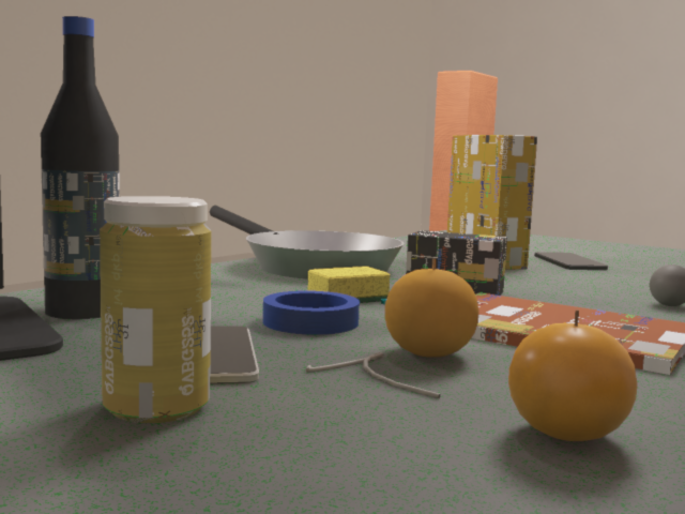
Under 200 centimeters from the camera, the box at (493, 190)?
Yes.
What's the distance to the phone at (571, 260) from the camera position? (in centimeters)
122.0 centimeters.
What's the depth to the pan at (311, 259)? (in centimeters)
97.8 centimeters.
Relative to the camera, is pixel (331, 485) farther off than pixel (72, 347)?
No.
